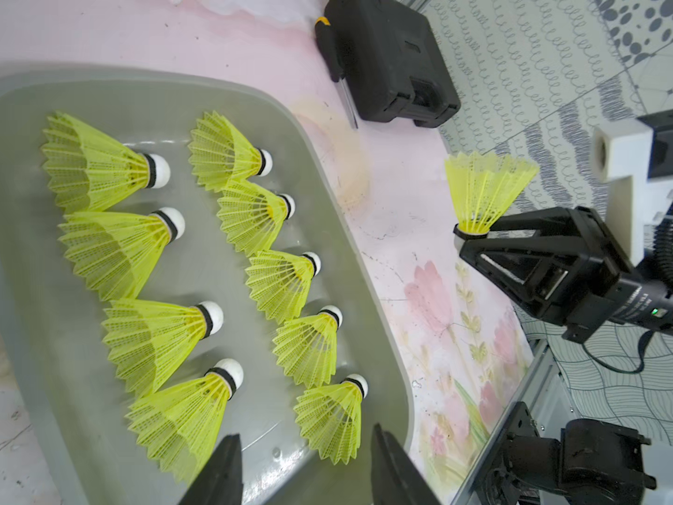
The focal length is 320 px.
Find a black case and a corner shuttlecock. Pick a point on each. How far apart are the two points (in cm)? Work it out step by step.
Black case: at (394, 65), depth ~ 45.8 cm
Corner shuttlecock: at (337, 430), depth ~ 29.9 cm
Difference in the image plane ~ 43.4 cm
Depth difference = 45.8 - 29.9 = 15.9 cm
Distance = sqrt(difference in the image plane**2 + depth difference**2) = sqrt(43.4**2 + 15.9**2) = 46.2 cm
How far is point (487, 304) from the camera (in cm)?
56.8
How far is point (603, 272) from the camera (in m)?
0.222
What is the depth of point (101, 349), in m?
0.222
